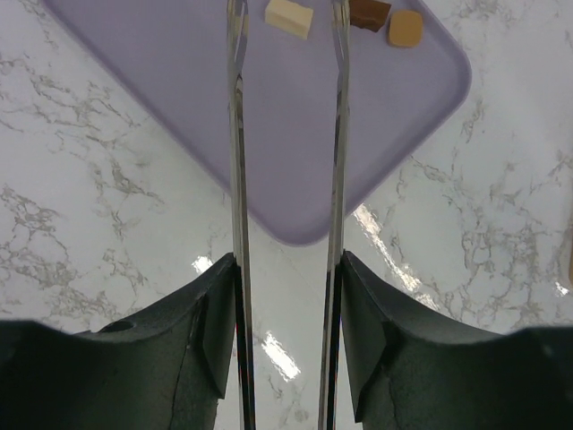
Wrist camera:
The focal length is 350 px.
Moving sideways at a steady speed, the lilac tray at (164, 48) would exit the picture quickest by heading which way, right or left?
left
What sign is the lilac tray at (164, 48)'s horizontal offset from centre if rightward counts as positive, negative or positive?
negative
